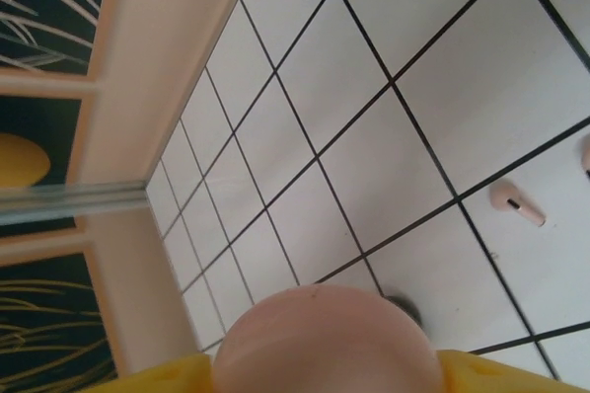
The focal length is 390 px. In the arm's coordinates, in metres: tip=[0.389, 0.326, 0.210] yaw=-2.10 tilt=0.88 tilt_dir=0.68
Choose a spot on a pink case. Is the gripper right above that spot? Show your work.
Pink case: pixel (326, 373)
Where the gripper would land: (324, 373)
Offset right in the picture ≈ 0.011 m
Offset up in the picture ≈ 0.007 m
Picture right, in the arm's axes = (cos(yaw), sin(yaw)) = (cos(-2.10), sin(-2.10)) = (-0.505, -0.863)
Picture up, in the arm's axes = (-sin(yaw), cos(yaw)) = (0.863, -0.505)
Move = offset right × picture right + offset up × picture up = 0.011 × (-0.505, -0.863) + 0.007 × (0.863, -0.505) = (0.000, -0.013) m
New position = tip + move = (0.389, 0.326) + (0.000, -0.013) = (0.389, 0.313) m
Distance to move = √(0.000² + (-0.013)²) = 0.013 m
Lined up (within 0.02 m)? 0.013 < 0.02, so yes
